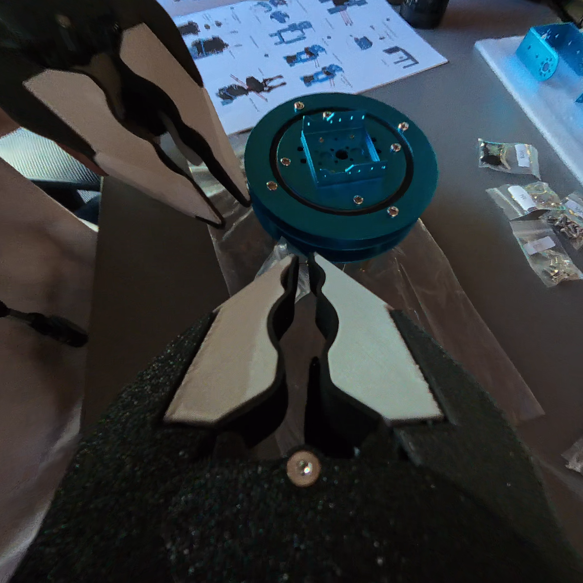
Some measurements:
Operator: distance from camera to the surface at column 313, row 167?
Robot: The camera is 0.167 meters from the surface at column 313, row 167.
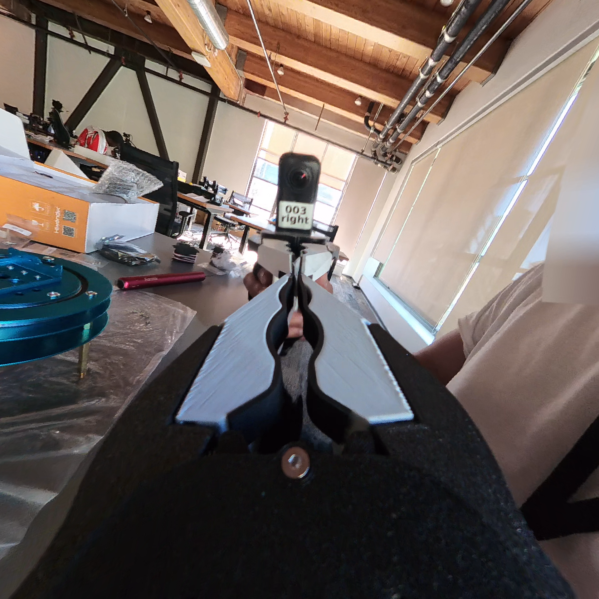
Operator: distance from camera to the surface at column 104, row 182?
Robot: The camera is 0.587 meters from the surface at column 104, row 182.
